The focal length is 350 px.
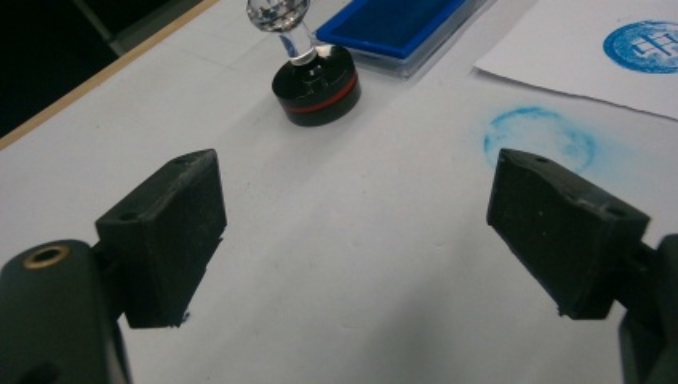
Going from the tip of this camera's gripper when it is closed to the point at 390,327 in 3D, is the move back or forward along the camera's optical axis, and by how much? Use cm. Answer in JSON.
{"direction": "forward", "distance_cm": 2.4}

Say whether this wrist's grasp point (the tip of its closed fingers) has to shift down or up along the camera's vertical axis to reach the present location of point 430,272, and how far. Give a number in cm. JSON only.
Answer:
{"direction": "down", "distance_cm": 3.7}

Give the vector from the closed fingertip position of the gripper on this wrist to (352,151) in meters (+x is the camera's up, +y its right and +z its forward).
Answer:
(0.018, 0.003, 0.086)

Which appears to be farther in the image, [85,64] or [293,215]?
[85,64]

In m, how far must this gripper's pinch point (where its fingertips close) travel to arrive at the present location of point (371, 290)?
0.06

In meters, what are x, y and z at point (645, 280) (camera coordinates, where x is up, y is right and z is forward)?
(-0.016, 0.056, 0.063)

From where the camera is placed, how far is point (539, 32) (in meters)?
0.21

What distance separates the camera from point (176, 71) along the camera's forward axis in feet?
1.07

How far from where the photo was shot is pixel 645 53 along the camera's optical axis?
17.5cm

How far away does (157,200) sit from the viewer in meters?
0.07

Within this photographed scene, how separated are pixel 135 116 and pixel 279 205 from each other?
0.19 m

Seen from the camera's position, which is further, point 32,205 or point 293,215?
point 32,205

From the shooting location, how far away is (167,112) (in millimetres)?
281

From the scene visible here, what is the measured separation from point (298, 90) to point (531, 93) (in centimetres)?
12.7

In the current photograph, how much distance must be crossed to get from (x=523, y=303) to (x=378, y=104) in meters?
0.14

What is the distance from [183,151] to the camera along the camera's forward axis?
24.1 centimetres

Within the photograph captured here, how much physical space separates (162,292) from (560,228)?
3.41 inches

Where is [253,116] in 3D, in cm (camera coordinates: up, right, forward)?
(5.3, -6.0, 24.2)

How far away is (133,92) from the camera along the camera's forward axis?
325 millimetres

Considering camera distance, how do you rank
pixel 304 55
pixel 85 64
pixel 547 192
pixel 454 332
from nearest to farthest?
1. pixel 547 192
2. pixel 454 332
3. pixel 304 55
4. pixel 85 64

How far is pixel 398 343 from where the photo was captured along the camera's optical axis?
0.13 metres

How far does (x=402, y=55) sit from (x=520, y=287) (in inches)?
5.75

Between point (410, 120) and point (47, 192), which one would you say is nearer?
point (410, 120)

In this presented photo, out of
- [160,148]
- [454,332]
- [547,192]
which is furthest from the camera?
[160,148]

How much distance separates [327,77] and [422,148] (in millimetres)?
70

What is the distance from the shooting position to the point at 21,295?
55 millimetres

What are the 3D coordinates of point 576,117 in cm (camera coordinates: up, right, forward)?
(3.6, 11.3, 16.5)
